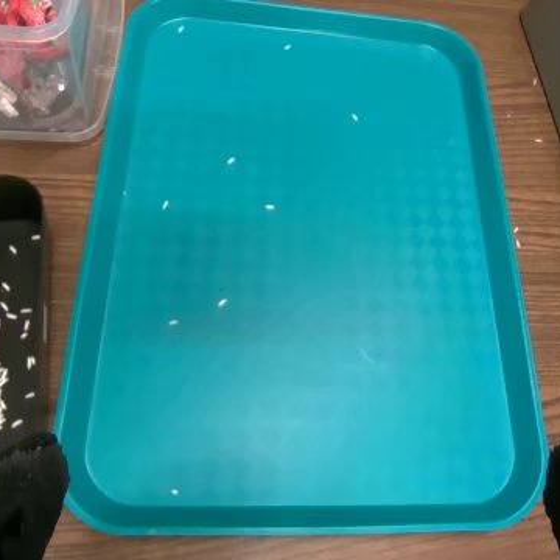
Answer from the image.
**Give the horizontal offset in the image from the fingertips to the teal tray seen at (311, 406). Give it in inches.**
0.1 inches right.

**Please estimate how far the teal tray lies ahead of the gripper tips along its pointing axis. Give it in inches.**
7.3 inches.

